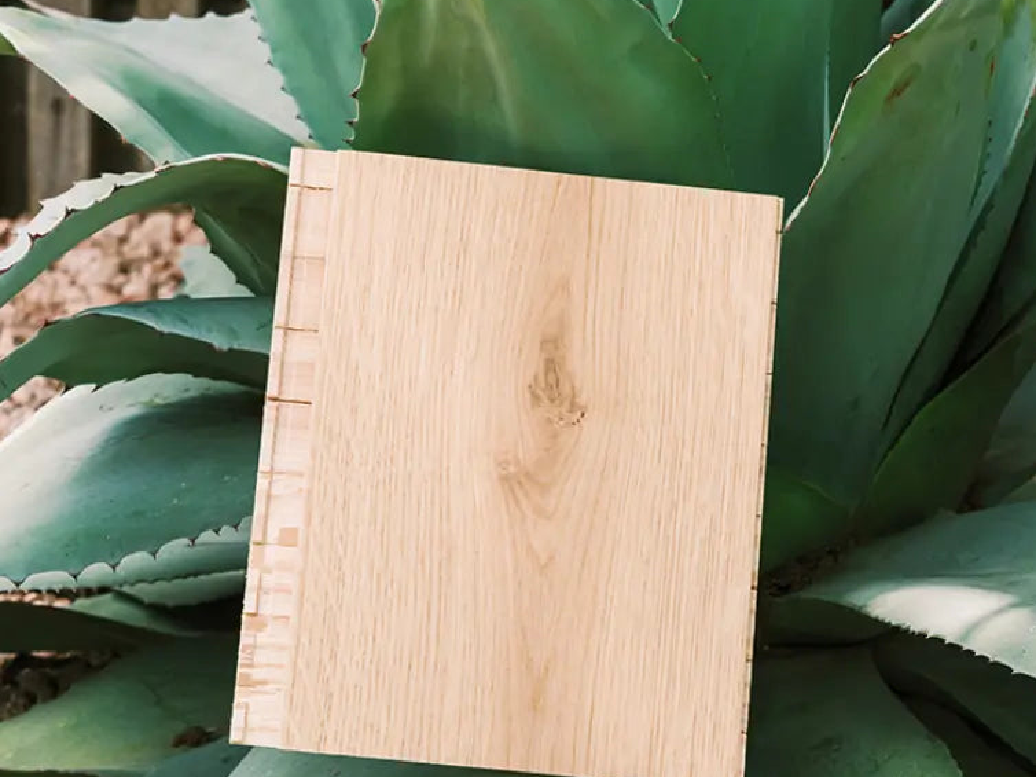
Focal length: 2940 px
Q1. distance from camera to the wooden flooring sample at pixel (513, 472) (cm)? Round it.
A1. About 116cm from the camera.

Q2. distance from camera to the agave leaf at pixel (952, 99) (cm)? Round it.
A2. About 122cm from the camera.

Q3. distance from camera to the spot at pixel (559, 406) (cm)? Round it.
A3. About 117cm from the camera.

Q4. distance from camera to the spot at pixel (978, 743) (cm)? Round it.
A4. About 135cm from the camera.

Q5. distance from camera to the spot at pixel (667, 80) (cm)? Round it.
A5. About 120cm from the camera.

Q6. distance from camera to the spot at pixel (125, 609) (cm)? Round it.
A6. About 150cm from the camera.

